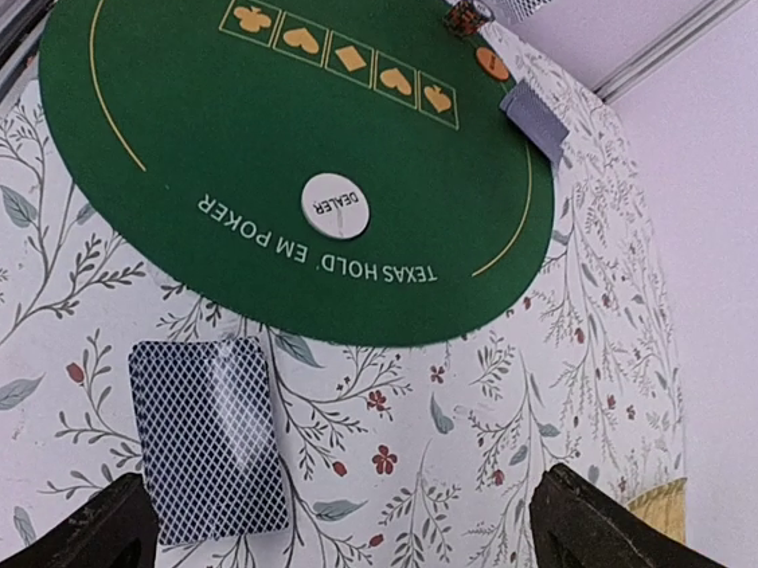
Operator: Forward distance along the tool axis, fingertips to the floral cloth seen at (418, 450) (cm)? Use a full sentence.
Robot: The fingertips would draw even with the floral cloth after a forward move of 12.6 cm.
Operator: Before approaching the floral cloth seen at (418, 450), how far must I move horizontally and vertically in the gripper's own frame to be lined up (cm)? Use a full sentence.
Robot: The alignment correction needed for the floral cloth seen at (418, 450) in gripper coordinates is 4.8 cm right and 12.5 cm down.
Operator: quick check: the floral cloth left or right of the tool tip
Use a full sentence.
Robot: Relative to my fingers, the floral cloth is on my right.
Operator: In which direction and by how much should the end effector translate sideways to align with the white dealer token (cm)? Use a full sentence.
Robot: Lining my fingers up with the white dealer token takes a sideways move of 0.3 cm left.
